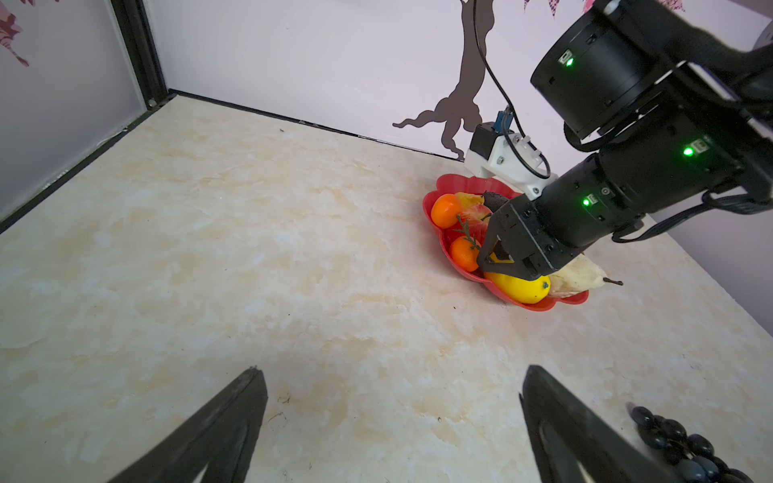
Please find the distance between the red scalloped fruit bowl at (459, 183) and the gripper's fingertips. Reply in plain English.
Distance from the fingertips to the red scalloped fruit bowl at (459, 183): 40.4 cm.
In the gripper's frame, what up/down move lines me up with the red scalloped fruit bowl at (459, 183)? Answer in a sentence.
The gripper should go 5.1 cm down.
